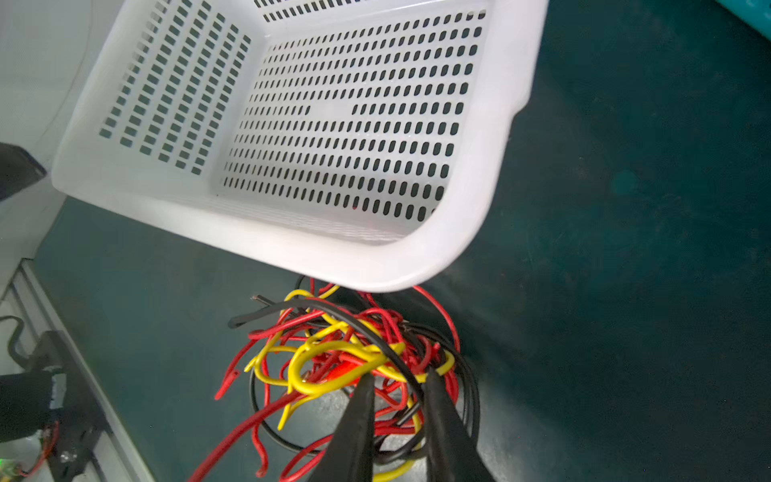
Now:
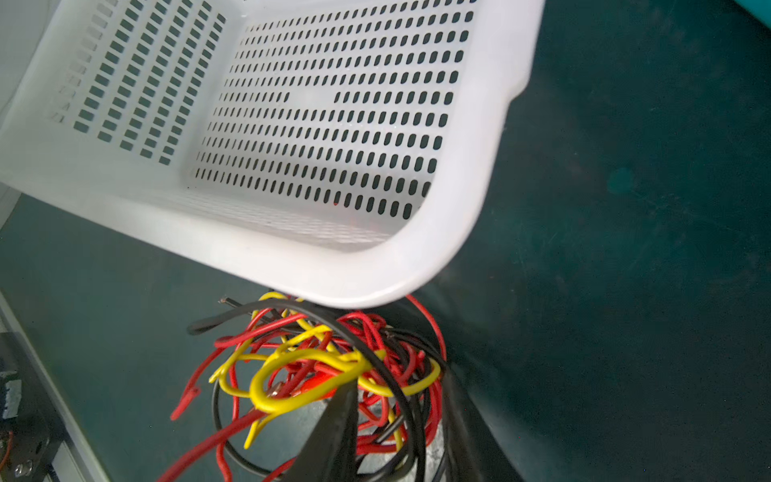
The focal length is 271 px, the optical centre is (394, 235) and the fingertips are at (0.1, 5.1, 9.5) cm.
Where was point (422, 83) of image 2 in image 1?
[434, 95]
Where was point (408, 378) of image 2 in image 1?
[424, 368]
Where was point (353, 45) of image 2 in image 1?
[369, 61]
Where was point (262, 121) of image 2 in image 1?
[285, 133]
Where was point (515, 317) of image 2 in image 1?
[523, 311]
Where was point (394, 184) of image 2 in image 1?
[409, 188]
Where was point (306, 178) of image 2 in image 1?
[327, 184]
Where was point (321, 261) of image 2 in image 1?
[353, 253]
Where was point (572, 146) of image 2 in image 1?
[577, 151]
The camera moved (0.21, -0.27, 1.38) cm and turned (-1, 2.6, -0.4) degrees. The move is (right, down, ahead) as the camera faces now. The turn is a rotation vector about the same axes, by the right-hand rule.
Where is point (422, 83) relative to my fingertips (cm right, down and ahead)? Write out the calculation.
Match in image 1: (434, 95)
Lens distortion: small
Corrected for the turn = (434, 95) rotated by (1, -2.6, 0.4) degrees = (423, 90)
Disparity in y = 90 - 83 = 7 px, too small to triangulate
Depth by eye ≈ 19.7 cm
Right of the camera ≈ 2.0 cm
Down from the camera ≈ -10.3 cm
From the fingertips = (right, down, depth) - fingertips = (2.0, -10.3, 19.7) - (0.1, 5.1, 9.5) = (1.9, -15.4, 10.2) cm
If I closed now, would that point be between the fingertips? no
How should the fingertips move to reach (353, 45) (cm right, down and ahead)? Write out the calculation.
Match in image 1: (369, 61)
Lens distortion: small
Corrected for the turn = (369, 61) rotated by (1, -2.6, 0.4) degrees = (357, 53)
Disparity in y = 53 - 45 = 8 px, too small to triangulate
Depth by eye ≈ 23.6 cm
Right of the camera ≈ -3.6 cm
Down from the camera ≈ -15.4 cm
From the fingertips = (right, down, depth) - fingertips = (-3.6, -15.4, 23.6) - (0.1, 5.1, 9.5) = (-3.7, -20.5, 14.1) cm
If I closed now, would that point be between the fingertips? no
